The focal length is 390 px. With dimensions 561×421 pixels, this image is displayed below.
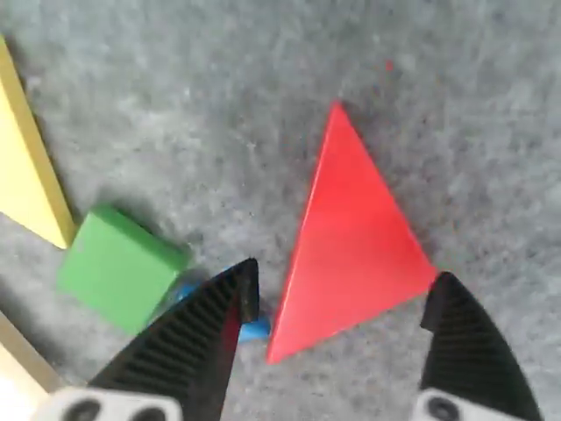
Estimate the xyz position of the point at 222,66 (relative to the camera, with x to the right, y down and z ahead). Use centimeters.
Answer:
(-2.0, -4.4, 12.0)

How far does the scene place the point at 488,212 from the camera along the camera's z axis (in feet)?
0.435

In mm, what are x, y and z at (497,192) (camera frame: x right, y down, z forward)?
(68, -6, 130)

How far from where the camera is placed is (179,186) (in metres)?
0.134

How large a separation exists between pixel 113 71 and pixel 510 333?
165mm

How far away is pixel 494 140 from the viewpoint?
125mm

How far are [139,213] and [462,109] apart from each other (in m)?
0.111

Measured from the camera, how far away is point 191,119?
12.6 centimetres

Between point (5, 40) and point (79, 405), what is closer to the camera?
point (79, 405)

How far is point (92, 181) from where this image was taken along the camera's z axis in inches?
5.30

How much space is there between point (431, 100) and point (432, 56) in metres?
0.012

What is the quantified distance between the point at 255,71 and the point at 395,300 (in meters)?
0.091

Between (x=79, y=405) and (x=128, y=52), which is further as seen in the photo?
(x=128, y=52)

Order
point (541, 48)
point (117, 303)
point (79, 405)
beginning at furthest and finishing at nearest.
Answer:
point (117, 303), point (541, 48), point (79, 405)

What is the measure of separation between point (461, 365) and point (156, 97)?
11.1 centimetres

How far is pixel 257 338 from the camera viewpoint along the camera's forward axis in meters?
0.153

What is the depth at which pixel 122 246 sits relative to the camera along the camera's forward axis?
132 millimetres

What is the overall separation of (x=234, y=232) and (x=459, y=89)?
86 millimetres

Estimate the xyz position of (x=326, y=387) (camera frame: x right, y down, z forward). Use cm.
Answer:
(1.5, 7.1, 16.0)

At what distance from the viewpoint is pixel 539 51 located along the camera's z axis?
0.115m

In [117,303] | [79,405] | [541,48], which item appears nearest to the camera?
[79,405]

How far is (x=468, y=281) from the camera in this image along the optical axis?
0.141 m

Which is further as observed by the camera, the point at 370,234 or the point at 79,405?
the point at 370,234
